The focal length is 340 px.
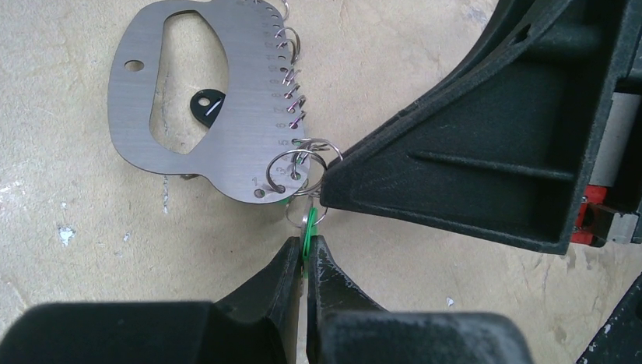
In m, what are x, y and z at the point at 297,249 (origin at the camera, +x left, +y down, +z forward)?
(0.009, 0.025, 0.123)

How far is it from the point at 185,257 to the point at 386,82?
0.174 m

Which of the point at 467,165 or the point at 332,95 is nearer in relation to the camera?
the point at 467,165

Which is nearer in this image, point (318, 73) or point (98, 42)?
point (98, 42)

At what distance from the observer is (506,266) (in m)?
0.239

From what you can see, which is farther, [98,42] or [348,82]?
[348,82]

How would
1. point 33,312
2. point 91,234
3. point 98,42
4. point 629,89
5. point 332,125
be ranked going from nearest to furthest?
1. point 33,312
2. point 629,89
3. point 91,234
4. point 98,42
5. point 332,125

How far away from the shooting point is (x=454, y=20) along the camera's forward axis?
0.291 meters

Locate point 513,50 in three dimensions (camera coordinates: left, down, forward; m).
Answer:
(-0.056, -0.038, 0.095)

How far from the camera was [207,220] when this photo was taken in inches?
6.51

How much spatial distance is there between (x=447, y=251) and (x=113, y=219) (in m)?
0.193

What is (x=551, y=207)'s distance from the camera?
10.2 cm

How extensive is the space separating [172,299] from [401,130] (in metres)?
0.128

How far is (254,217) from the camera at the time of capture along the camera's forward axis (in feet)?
0.575

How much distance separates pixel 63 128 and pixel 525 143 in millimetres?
188

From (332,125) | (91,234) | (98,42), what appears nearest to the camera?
(91,234)

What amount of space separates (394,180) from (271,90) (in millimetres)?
81

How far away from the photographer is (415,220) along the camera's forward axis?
11.5 centimetres

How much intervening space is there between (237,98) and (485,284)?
0.199 m

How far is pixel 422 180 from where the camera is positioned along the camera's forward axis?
4.49 inches

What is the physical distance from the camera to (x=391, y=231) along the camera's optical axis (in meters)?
0.207

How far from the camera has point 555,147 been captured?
4.06 inches

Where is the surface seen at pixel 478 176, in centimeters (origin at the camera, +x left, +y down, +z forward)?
(-5.3, -0.2, 11.1)
